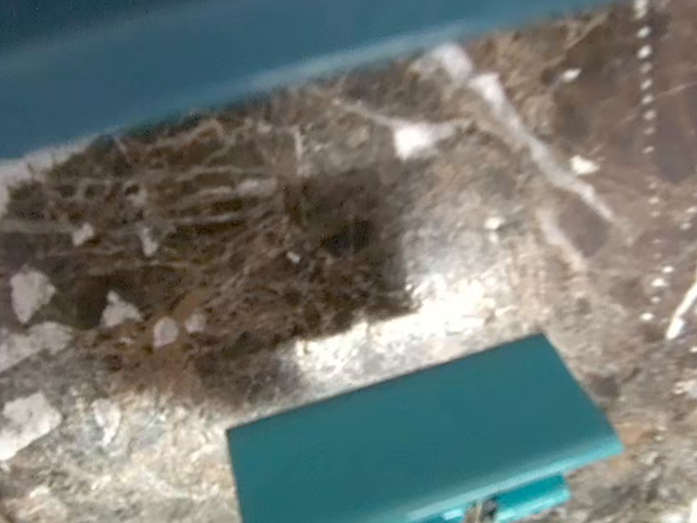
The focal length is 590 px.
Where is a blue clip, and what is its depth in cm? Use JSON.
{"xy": [369, 469], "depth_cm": 8.8}
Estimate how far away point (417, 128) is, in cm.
10.6
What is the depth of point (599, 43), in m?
0.107
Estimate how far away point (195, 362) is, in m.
0.113
